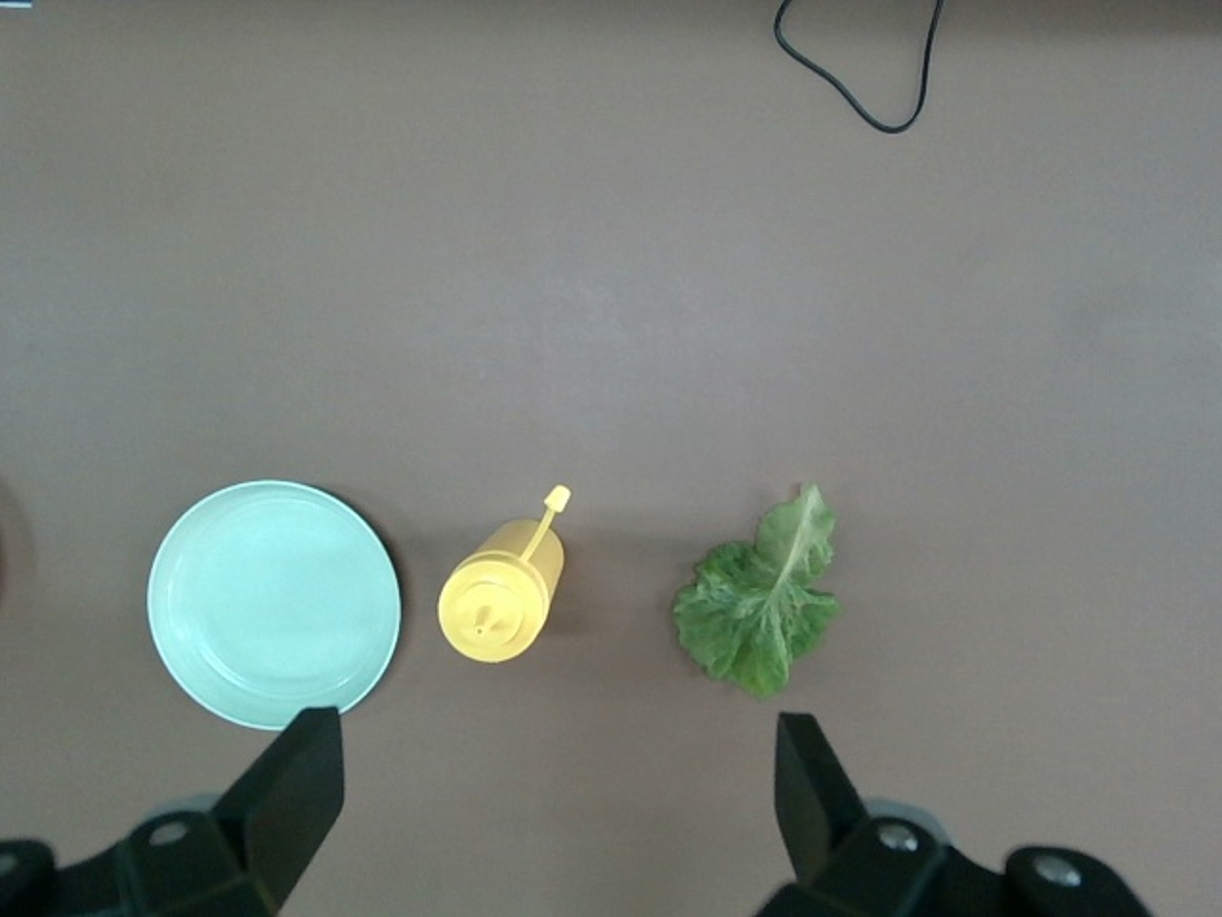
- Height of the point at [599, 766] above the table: 0.0 cm
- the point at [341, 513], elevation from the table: 1.7 cm
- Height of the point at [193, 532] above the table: 1.9 cm
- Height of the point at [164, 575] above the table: 2.4 cm
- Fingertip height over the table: 42.8 cm
